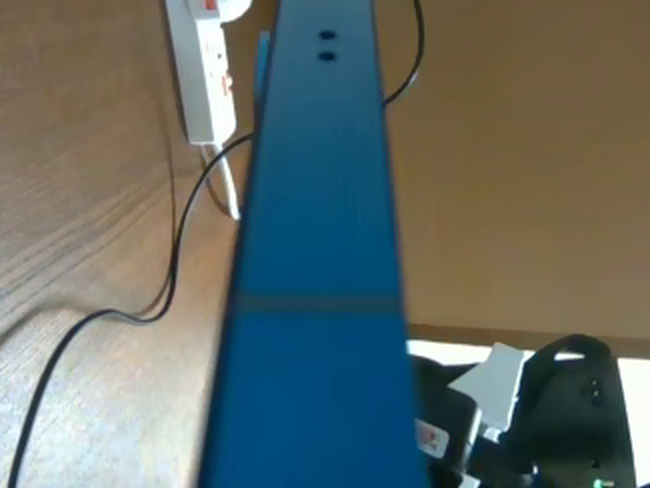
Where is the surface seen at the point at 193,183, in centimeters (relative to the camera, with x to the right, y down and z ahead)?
(-11.4, -5.3, 56.4)

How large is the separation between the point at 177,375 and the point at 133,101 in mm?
222

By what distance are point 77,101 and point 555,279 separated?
728 mm

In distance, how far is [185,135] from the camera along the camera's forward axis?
1.791ft

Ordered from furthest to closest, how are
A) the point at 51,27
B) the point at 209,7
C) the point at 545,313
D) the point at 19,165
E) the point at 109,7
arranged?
1. the point at 545,313
2. the point at 209,7
3. the point at 109,7
4. the point at 51,27
5. the point at 19,165

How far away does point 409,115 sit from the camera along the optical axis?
2.924 ft

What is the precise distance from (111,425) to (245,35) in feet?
1.399

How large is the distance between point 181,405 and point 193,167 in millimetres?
201

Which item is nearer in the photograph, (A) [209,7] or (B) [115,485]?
(B) [115,485]

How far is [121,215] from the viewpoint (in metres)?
0.452

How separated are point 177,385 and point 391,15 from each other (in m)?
0.559

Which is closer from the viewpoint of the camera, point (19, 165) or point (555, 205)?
point (19, 165)

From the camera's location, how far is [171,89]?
52.1 cm

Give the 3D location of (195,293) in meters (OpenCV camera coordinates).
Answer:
(-0.113, 0.042, 0.569)

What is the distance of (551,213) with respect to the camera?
0.893 metres

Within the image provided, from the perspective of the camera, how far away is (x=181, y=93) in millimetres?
539

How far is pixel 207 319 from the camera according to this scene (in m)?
0.593

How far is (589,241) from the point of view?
895 mm

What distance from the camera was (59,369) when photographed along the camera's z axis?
0.388 m

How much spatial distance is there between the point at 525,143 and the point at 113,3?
1.954 feet

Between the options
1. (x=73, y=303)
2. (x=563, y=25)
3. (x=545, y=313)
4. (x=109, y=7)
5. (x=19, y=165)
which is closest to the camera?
(x=19, y=165)

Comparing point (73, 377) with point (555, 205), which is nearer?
point (73, 377)

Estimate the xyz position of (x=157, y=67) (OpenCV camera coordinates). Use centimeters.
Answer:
(-13.0, -13.7, 49.9)
